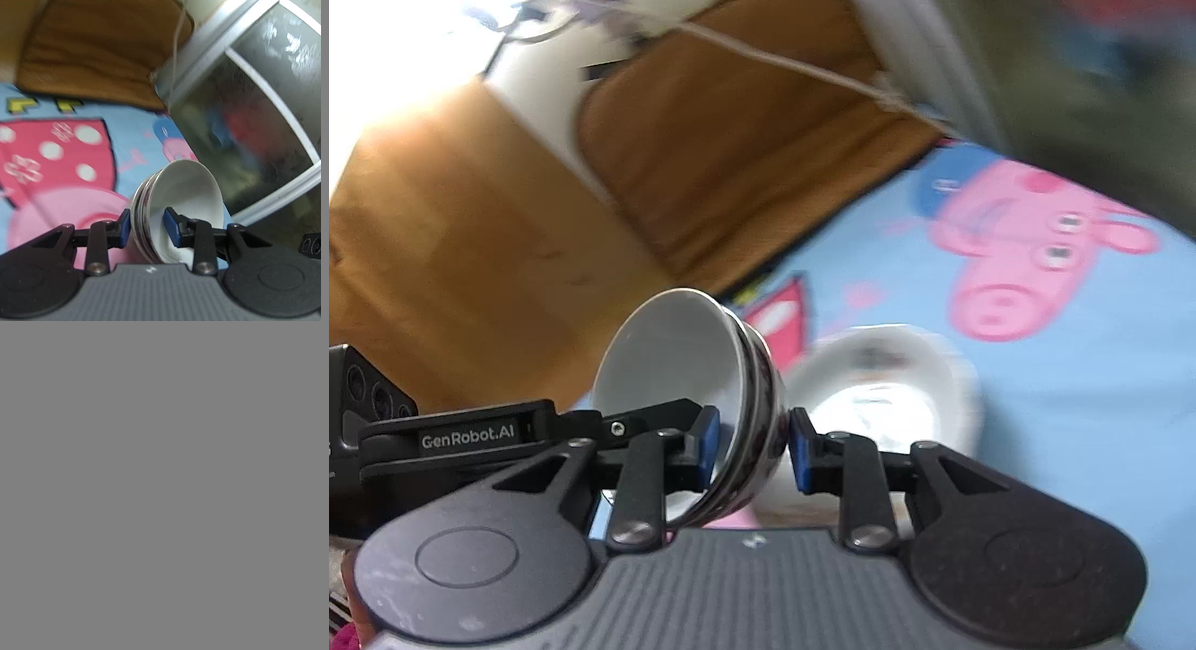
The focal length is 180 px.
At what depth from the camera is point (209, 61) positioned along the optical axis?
47.4 cm

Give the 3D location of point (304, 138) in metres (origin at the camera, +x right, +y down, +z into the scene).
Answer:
(0.358, -0.059, 0.352)

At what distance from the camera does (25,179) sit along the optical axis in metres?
0.161

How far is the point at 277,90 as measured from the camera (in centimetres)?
37.9

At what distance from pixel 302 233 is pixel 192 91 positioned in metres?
0.526

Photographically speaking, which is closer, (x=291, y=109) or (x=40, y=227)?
(x=40, y=227)

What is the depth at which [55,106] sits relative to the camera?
0.838 feet

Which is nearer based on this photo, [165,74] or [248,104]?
[248,104]

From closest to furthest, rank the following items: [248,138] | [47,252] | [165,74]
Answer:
[47,252], [248,138], [165,74]

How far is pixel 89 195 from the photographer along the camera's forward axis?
0.203 meters

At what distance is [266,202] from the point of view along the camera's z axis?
1.285 feet

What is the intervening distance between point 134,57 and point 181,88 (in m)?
0.199

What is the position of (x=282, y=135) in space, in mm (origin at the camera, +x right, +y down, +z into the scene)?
(312, -68, 390)

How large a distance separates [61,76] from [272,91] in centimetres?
48.8

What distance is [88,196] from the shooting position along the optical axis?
0.663 feet

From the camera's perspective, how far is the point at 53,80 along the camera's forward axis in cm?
27.2

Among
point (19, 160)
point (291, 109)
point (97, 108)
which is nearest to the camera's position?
point (19, 160)

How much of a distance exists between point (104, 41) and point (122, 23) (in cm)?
5.3

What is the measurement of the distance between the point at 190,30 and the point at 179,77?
0.163 metres

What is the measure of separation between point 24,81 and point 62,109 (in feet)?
0.317

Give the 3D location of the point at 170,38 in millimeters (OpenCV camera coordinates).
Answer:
(29, -315, 397)

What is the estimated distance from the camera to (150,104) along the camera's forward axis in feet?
1.348

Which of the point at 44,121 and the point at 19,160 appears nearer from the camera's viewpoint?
the point at 19,160
